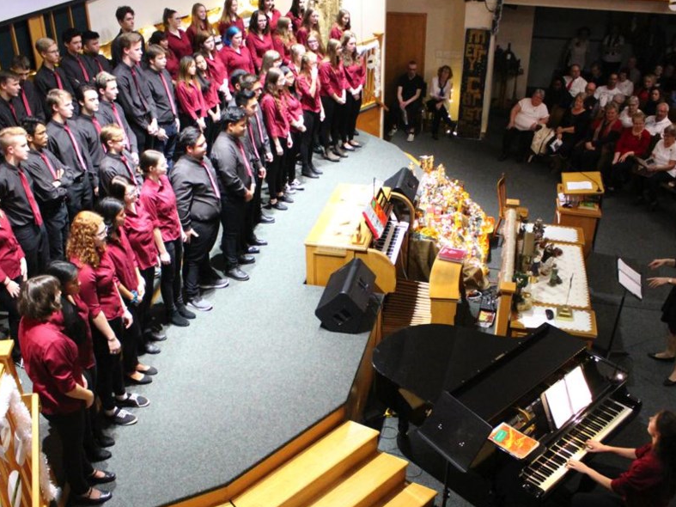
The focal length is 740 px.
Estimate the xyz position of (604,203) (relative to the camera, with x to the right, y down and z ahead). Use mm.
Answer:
(3344, -631, 9475)

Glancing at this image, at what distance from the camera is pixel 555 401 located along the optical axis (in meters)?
4.63

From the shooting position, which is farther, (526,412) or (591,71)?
(591,71)

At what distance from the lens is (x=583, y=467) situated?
4.33 meters

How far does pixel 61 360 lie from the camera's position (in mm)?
3599

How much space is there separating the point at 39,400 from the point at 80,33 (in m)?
3.69

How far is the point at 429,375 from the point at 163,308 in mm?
2143

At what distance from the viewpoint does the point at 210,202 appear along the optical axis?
566cm

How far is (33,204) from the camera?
4907mm

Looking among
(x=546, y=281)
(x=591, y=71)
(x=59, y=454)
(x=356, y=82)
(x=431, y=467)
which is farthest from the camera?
(x=591, y=71)

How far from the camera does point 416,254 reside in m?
6.98

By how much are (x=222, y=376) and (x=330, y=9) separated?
706cm

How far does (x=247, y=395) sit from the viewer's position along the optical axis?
490cm

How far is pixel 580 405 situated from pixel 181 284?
10.6 feet

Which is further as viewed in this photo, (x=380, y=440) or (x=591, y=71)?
(x=591, y=71)

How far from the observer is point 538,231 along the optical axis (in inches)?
273

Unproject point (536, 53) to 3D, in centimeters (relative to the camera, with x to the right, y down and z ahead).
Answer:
(343, -346, 1303)

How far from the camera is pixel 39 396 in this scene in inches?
146

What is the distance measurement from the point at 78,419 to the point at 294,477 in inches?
53.9

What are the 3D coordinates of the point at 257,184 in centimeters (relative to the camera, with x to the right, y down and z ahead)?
(-72, -62, 664)

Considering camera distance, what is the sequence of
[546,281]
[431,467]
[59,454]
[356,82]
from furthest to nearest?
[356,82]
[546,281]
[431,467]
[59,454]

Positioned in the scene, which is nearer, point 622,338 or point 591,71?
point 622,338

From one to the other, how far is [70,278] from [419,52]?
971 cm
